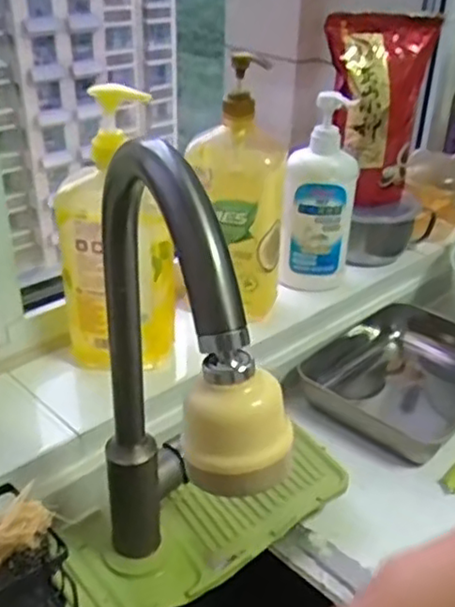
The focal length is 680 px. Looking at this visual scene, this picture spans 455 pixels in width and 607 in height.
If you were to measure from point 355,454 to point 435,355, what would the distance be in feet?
0.88

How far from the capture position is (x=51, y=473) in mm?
626

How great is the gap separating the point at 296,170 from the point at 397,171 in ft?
0.65

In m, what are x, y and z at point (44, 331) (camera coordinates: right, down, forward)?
(-0.194, 0.030, 0.735)

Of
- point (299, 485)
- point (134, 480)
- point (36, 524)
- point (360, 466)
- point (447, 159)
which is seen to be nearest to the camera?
point (36, 524)

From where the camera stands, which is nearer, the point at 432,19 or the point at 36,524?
the point at 36,524

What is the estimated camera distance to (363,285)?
36.66 inches

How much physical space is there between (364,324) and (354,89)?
1.055 ft

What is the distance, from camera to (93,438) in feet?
2.11

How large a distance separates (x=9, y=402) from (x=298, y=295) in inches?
15.70

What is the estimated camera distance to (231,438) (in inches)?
11.57

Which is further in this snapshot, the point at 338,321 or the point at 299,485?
the point at 338,321

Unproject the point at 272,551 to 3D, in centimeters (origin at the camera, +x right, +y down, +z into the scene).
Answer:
(4.1, 22.8, 61.5)

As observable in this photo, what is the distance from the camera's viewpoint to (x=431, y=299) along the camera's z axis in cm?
102.7

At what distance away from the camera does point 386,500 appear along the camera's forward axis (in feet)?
2.24

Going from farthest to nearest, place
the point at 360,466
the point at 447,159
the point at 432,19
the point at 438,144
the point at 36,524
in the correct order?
the point at 438,144
the point at 447,159
the point at 432,19
the point at 360,466
the point at 36,524

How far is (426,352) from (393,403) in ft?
0.78

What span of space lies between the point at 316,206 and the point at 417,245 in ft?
0.78

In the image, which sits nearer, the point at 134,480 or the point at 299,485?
the point at 134,480

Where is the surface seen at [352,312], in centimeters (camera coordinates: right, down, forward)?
(16.4, 1.2, 88.0)

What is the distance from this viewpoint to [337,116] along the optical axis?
84.0 cm

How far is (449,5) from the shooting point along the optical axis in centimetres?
100.1

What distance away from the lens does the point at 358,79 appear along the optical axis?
838mm
